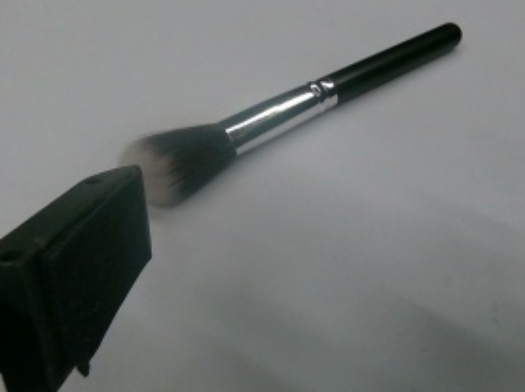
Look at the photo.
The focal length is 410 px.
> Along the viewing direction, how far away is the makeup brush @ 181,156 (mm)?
approx. 127 mm
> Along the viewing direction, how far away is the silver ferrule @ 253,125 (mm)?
approx. 140 mm
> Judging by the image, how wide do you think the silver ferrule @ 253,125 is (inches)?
approx. 0.5 in
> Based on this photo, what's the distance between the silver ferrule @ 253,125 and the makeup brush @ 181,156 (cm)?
approx. 2.7 cm
